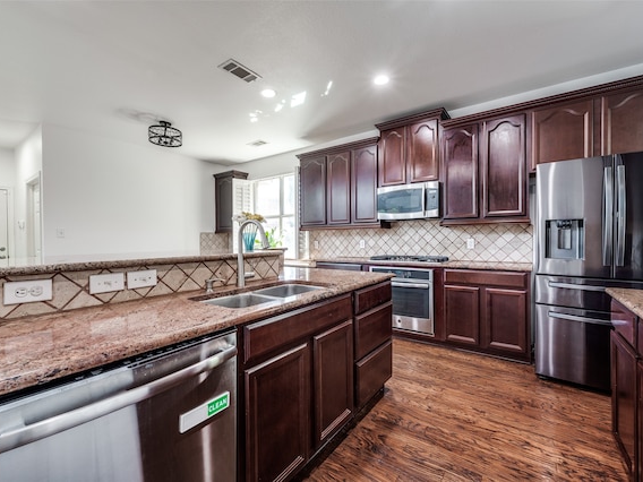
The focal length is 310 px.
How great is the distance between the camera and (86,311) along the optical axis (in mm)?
1288

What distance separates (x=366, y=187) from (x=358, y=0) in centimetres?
222

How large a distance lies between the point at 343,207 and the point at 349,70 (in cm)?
179

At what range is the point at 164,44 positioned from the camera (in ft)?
7.73

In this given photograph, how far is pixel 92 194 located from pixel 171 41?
3001mm

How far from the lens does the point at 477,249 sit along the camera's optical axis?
348 centimetres

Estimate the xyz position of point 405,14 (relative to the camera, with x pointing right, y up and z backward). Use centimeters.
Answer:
(55, 147, -201)

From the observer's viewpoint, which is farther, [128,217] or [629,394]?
[128,217]

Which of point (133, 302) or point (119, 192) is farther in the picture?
point (119, 192)

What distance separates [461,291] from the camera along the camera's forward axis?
306 centimetres

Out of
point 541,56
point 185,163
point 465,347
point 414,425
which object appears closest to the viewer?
point 414,425

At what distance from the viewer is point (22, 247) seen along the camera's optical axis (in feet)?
15.8

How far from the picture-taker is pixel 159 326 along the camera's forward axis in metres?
1.08

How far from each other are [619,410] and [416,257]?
2234 millimetres

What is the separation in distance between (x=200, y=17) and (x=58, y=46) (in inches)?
48.7

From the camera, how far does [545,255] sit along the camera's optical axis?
2.47 meters

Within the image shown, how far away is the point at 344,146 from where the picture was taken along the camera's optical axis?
4108 millimetres

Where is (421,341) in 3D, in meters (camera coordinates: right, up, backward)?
(1.09, -1.09, -3.36)

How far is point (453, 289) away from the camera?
3.10 meters

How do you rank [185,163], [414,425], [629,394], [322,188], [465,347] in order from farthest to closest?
[185,163] → [322,188] → [465,347] → [414,425] → [629,394]

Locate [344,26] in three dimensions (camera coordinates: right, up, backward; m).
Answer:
(0.16, 1.47, -2.13)

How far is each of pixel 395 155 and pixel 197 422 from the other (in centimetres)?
334
